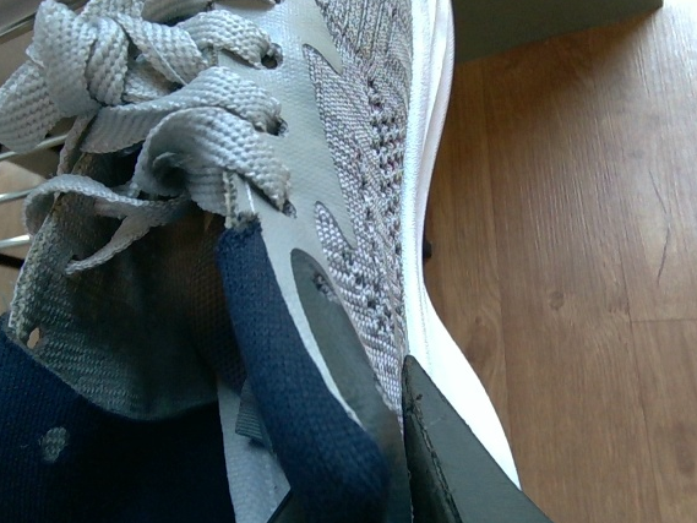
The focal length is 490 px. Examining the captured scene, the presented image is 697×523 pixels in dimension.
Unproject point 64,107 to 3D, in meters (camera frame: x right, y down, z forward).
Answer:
(-0.049, -0.026, 0.083)

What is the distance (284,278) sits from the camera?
0.219 feet

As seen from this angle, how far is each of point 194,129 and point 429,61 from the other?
9.1cm

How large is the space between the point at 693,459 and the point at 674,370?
75mm

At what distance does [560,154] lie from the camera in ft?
1.738

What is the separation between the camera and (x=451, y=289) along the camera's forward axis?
1.765ft

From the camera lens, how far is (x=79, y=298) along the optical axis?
9.3cm

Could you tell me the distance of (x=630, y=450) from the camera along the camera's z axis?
1.411ft

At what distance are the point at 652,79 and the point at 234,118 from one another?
1.875 feet

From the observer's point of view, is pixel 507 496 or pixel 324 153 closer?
pixel 507 496

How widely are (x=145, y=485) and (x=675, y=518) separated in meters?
0.466

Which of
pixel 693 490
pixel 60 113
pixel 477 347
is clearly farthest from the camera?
pixel 477 347

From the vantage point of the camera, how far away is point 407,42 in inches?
5.27

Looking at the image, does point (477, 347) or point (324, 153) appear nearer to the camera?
point (324, 153)

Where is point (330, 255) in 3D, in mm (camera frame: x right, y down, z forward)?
(-3, -1, 79)

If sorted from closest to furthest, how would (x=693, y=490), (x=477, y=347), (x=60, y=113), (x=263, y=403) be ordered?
(x=263, y=403) < (x=60, y=113) < (x=693, y=490) < (x=477, y=347)

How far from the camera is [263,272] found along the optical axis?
0.215 ft

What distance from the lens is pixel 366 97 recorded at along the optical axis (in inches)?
4.39

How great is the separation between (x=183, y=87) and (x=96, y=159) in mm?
22

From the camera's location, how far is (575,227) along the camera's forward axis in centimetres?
50.3

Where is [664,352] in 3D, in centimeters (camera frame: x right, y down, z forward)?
(28.8, 8.3, 44.1)

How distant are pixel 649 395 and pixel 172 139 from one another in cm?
48.9

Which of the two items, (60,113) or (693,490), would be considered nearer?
(60,113)
